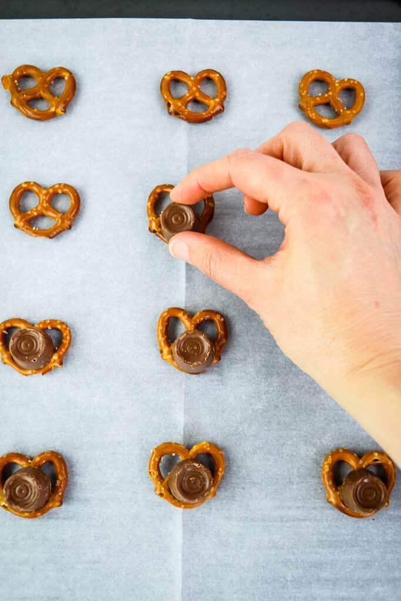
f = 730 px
Query: Camera-to-caramel chocolate candy at (364, 492) range in centimeters? Use a full sentence.
Result: The caramel chocolate candy at (364, 492) appears at a camera distance of 29.4 cm.
Query: Which is nearer to the camera, would you say: point (106, 145) or point (380, 348)? Use a full sentence.
Result: Checking point (106, 145) against point (380, 348), the one with less depth is point (380, 348).
Query: how far is it the caramel chocolate candy at (364, 492) to the salted pretzel at (192, 476)
Answer in centimeters. Use a full sentence.
Result: A string stretched from the caramel chocolate candy at (364, 492) to the salted pretzel at (192, 476) would measure 6.9 cm.
Query: Compute the depth of the salted pretzel at (192, 476) in camera coordinates. Answer in centimeters. Use a full sentence.
Result: The distance from the camera to the salted pretzel at (192, 476) is 29.4 cm.
